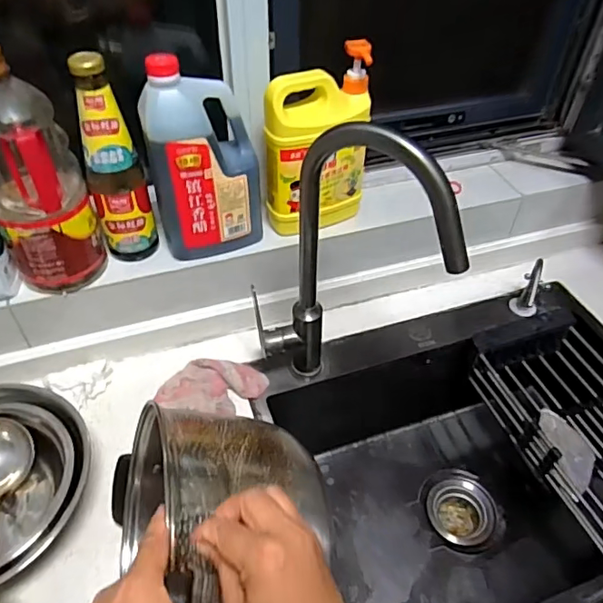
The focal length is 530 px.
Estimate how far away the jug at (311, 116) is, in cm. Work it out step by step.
Edge pixels: (347, 39), (347, 219)
Actual span ≈ 24.8 cm
Apparent span = 219 − 39 = 180 px
Depth = focal length × actual span ÷ apparent span = 530 × 24.8 ÷ 180 = 73.0 cm
